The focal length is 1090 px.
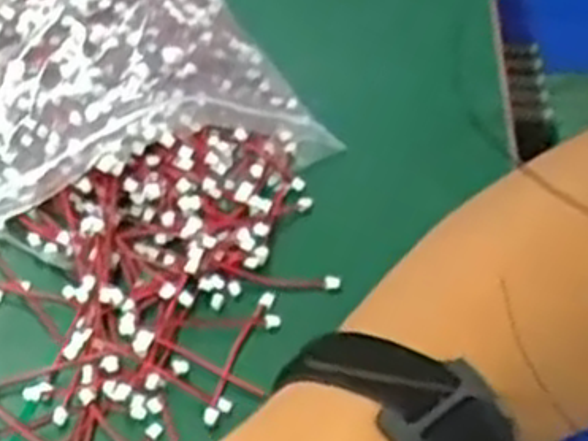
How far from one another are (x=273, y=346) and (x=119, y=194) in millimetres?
79

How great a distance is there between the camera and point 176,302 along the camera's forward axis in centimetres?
38.4

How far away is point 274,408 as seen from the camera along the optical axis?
12.04 inches

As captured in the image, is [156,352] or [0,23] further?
[0,23]

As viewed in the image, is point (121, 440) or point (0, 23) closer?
point (121, 440)

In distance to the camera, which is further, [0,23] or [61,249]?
[0,23]

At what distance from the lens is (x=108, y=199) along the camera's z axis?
0.399 meters

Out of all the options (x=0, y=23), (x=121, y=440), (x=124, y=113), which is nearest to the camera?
(x=121, y=440)

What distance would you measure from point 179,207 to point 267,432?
0.414ft

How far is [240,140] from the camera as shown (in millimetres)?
432

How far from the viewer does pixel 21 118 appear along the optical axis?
0.401 meters

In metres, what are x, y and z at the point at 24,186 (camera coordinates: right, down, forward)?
(-0.097, -0.012, 0.386)

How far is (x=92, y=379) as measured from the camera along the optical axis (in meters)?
0.364

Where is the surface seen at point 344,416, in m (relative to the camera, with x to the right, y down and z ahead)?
(0.013, 0.052, 0.298)

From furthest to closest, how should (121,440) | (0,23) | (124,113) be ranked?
(0,23), (124,113), (121,440)

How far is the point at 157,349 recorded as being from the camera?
0.374m

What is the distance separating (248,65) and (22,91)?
3.98 inches

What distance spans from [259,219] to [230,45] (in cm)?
8.5

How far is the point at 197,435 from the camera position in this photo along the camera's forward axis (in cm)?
36.1

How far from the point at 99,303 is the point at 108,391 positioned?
32 millimetres

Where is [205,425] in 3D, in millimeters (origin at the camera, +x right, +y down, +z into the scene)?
(-30, 68, 363)

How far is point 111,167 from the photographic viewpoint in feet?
1.272

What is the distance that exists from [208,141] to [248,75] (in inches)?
1.89
